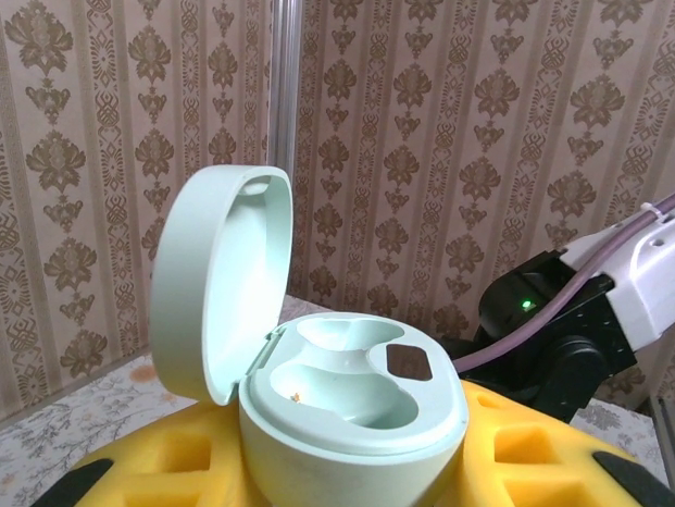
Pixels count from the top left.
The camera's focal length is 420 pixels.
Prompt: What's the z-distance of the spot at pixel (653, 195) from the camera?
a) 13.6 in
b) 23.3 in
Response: b) 23.3 in

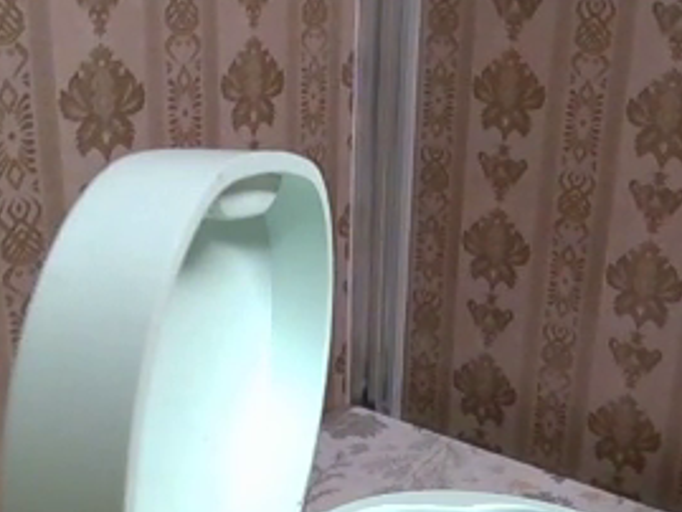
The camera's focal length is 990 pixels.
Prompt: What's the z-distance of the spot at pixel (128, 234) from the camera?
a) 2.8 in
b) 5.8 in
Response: a) 2.8 in

